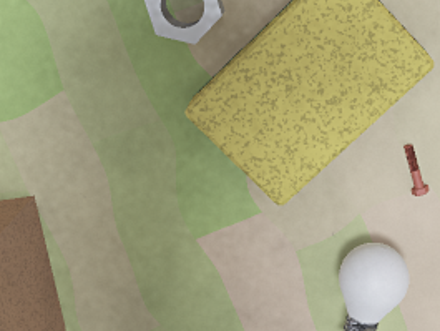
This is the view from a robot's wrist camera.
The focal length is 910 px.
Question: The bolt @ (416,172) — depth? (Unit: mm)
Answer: 446 mm

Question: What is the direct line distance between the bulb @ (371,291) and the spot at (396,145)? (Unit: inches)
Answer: 2.9 in

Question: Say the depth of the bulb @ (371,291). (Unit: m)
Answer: 0.436 m

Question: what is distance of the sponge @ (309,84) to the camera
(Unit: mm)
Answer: 414 mm

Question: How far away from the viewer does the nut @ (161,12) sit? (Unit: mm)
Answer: 425 mm

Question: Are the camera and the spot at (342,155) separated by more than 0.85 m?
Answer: No

